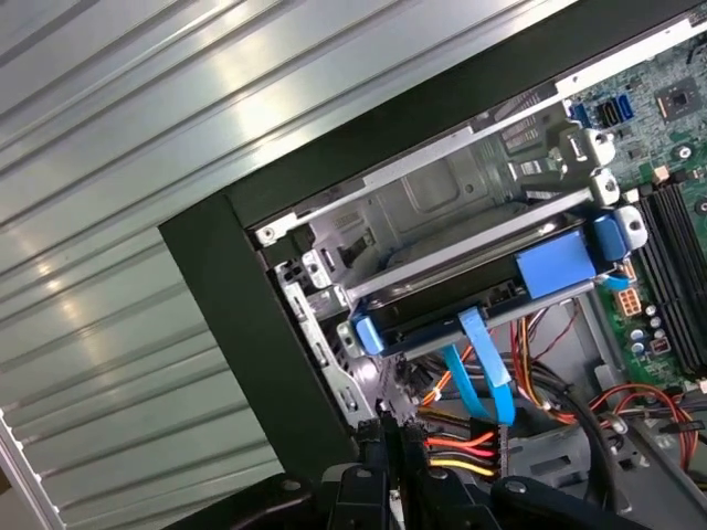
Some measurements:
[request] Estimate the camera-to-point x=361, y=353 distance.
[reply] 19.9 cm.
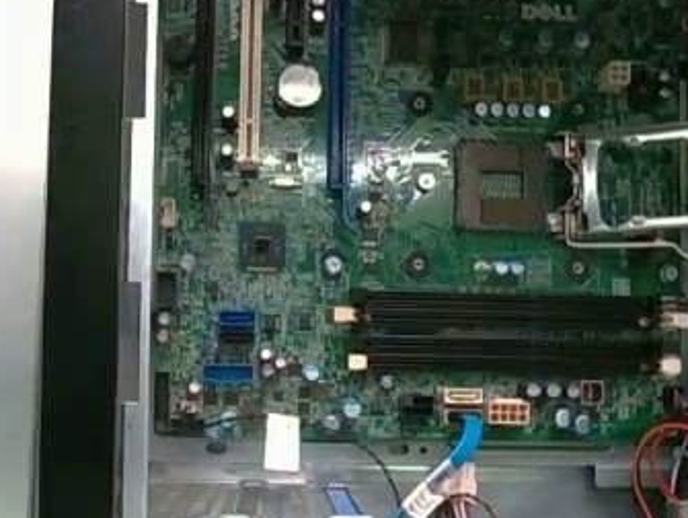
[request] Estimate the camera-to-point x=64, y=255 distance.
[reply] 21.1 cm.
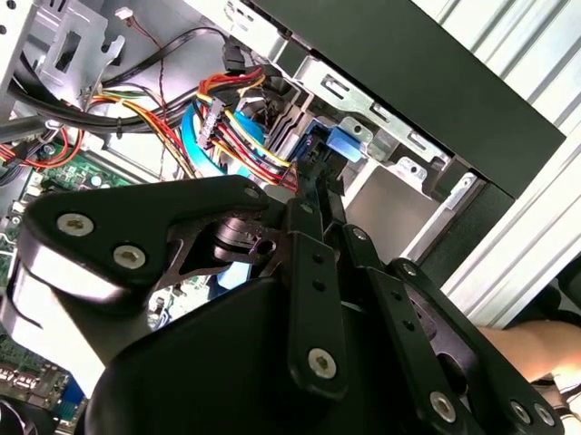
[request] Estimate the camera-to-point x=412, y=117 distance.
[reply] 15.5 cm.
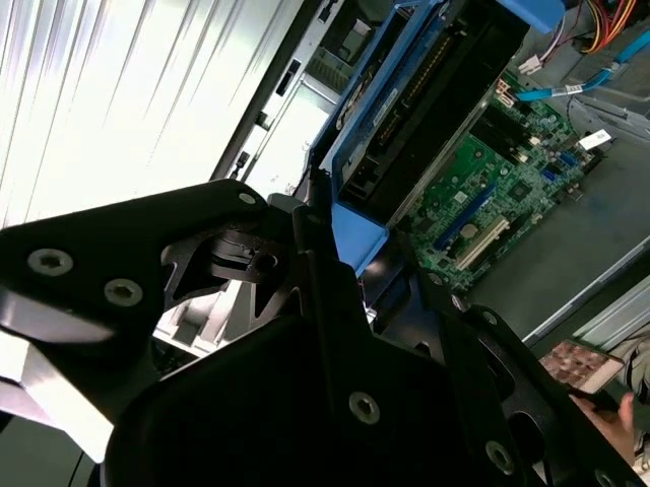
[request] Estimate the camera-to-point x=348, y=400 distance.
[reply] 6.6 cm.
